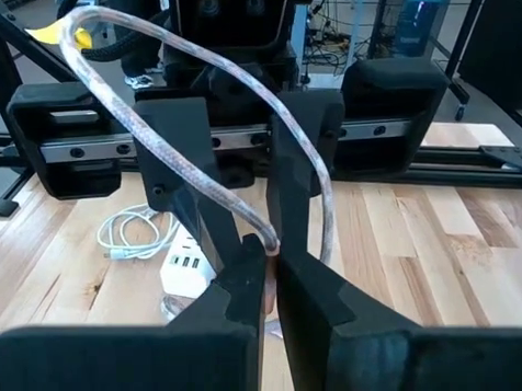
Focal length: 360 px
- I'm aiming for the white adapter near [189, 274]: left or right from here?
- Confirmed: left.
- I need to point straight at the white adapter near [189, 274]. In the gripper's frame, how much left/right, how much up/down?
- Move the gripper 0.058 m to the left and 0.142 m down.
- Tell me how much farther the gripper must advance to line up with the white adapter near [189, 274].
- Roughly 0.200 m ahead of the tips.
